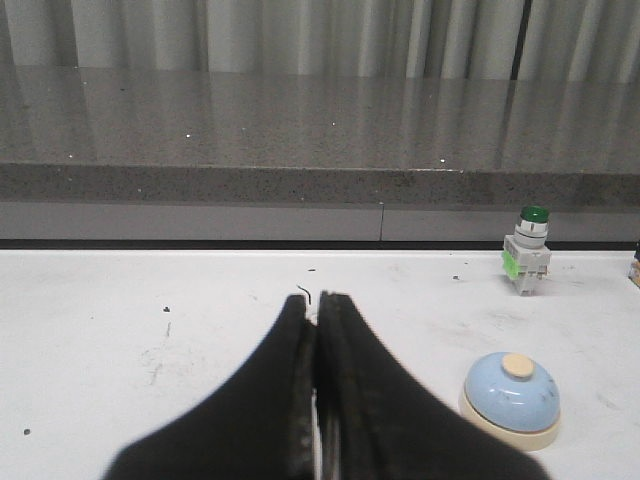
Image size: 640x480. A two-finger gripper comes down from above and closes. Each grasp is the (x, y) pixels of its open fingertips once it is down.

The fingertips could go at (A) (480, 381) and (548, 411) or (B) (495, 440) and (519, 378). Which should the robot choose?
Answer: B

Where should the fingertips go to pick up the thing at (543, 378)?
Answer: [[454, 387], [570, 421]]

